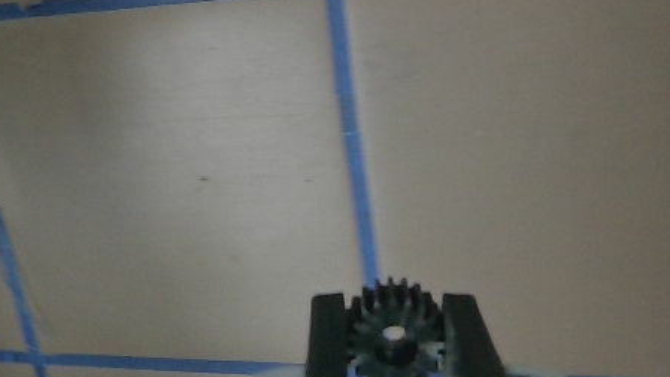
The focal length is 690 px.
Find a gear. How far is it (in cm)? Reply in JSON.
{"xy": [396, 331], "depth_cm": 14.1}
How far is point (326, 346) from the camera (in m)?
0.13
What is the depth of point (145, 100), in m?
0.41
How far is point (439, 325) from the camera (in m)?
0.14
